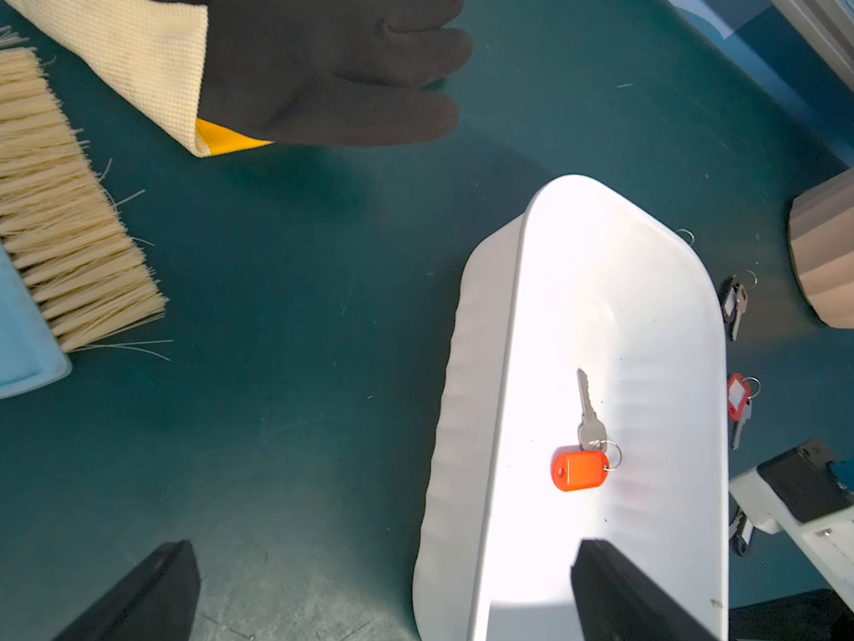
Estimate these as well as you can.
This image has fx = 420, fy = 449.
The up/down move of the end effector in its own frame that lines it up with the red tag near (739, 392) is 0.13 m down.
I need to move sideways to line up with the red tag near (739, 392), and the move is 0.30 m right.
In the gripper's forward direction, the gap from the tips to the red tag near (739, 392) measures 0.22 m.
